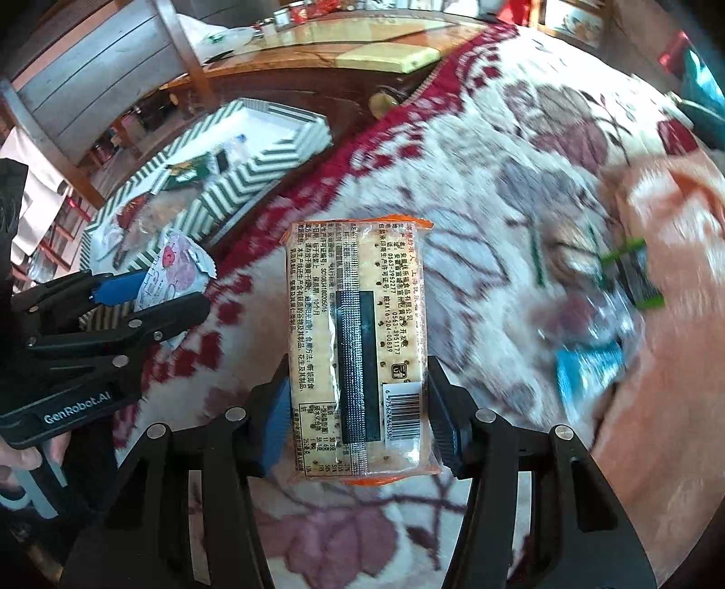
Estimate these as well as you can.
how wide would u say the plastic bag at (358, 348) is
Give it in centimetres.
5.2
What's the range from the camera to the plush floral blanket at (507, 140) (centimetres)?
25.8
